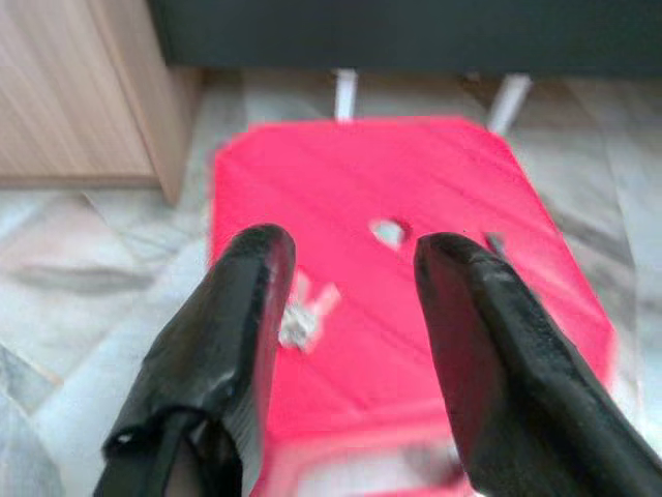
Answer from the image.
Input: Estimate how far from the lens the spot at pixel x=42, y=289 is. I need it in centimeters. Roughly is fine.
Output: approx. 76 centimeters
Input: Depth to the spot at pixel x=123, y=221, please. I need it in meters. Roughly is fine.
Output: approx. 0.86 meters
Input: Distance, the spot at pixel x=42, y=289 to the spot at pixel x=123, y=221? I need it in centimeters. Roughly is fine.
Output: approx. 19 centimeters
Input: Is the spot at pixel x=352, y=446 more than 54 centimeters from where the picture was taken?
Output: no
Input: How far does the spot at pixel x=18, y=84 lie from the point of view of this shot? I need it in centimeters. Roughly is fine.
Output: approx. 63 centimeters
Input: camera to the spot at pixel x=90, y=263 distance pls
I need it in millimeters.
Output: approx. 796 millimeters
